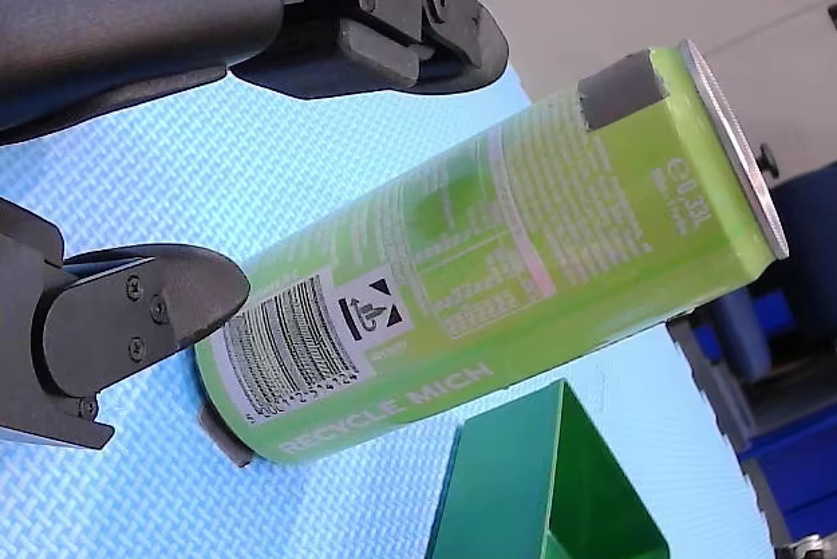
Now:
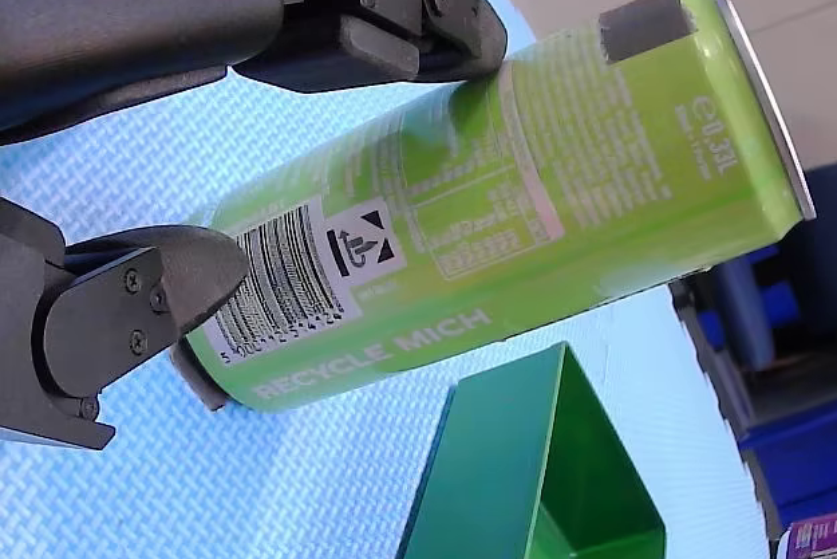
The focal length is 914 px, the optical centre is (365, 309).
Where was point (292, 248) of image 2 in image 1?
[307, 316]
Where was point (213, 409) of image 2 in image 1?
[241, 466]
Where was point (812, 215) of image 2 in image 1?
[784, 254]
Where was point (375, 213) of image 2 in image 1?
[382, 281]
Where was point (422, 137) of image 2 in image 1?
[421, 208]
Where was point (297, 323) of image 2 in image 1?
[316, 385]
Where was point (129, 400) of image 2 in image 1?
[164, 463]
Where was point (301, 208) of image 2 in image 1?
[313, 279]
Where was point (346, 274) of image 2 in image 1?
[358, 338]
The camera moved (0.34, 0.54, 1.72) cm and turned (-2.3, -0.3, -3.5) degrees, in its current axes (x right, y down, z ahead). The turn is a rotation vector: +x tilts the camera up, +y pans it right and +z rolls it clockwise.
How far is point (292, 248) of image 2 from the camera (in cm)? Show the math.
Match in image 1: (307, 316)
Lens distortion: small
Corrected for the turn = (307, 316) rotated by (2.3, 0.3, 3.5) degrees = (313, 276)
Shift in y = 276 - 248 = 28 px
Pixels from centre = 276 - 309 = -33 px
Depth = (focal length * move down - pixels from centre * move ahead) / shift = (914 * 0.54 - (-33) * 1.72) / 28 = (493.56 - (-56.76)) / 28 = 550.32 / 28 = 19.7 cm
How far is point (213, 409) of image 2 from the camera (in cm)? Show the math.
Match in image 1: (241, 466)
Lens distortion: small
Corrected for the turn = (241, 466) rotated by (2.3, 0.3, 3.5) degrees = (238, 421)
Shift in x = 238 - 213 = 25 px
Pixels from centre = 238 - 365 = -127 px
Depth = (focal length * move right - pixels from centre * move ahead) / shift = (914 * 0.34 - (-127) * 1.72) / 25 = (310.76 - (-218.44)) / 25 = 529.2 / 25 = 21.2 cm
